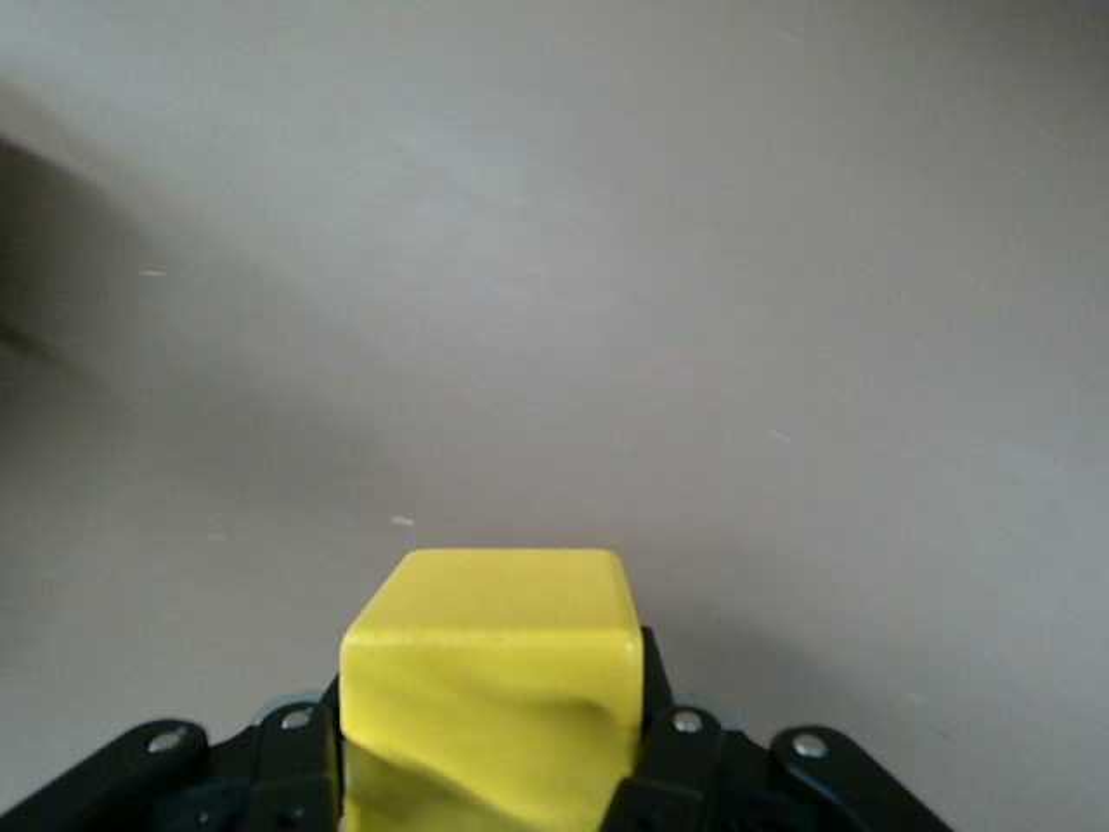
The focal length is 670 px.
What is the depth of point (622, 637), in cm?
11.6
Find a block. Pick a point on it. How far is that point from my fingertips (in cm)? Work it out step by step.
Where the fingertips would meet: at (514, 662), depth ≈ 16.4 cm
Block: at (491, 663), depth ≈ 11.3 cm
Ahead = object depth − fingertip depth = 11.3 − 16.4 = -5.1 cm
Right of the fingertips ≈ -0.1 cm
Down from the fingertips ≈ -1.9 cm
Straight-line distance = √(ahead² + right² + down²) = √((-5.1)² + (-0.1)² + (-1.9)²) = 5.4 cm
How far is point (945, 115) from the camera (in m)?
0.31
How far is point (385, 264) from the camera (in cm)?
33.7
